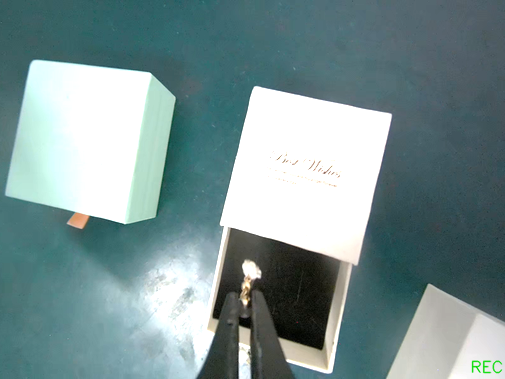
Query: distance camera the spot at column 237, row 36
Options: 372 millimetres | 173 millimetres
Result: 173 millimetres
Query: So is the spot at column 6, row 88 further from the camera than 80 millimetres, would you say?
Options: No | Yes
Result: Yes
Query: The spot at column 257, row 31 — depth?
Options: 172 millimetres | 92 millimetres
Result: 172 millimetres
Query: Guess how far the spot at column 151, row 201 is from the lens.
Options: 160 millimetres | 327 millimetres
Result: 160 millimetres
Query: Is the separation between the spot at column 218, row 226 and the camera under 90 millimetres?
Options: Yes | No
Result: No
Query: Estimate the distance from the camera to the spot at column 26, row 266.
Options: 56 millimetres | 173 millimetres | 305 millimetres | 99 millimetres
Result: 173 millimetres
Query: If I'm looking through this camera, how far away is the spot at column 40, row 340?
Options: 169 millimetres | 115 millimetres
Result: 169 millimetres
